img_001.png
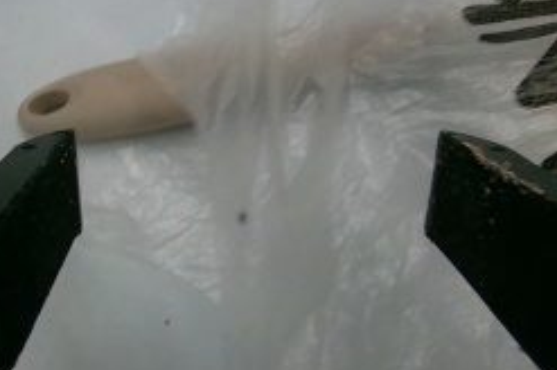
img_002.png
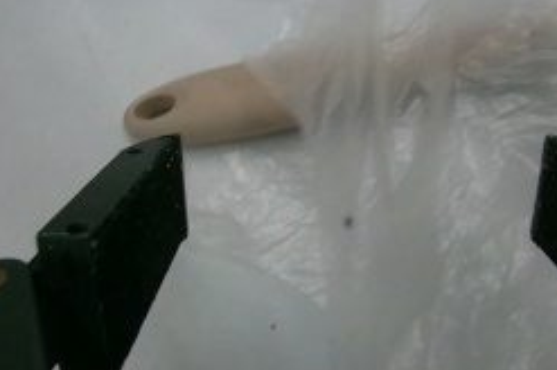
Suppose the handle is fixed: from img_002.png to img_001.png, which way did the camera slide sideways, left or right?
right
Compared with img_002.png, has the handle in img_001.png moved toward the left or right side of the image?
left
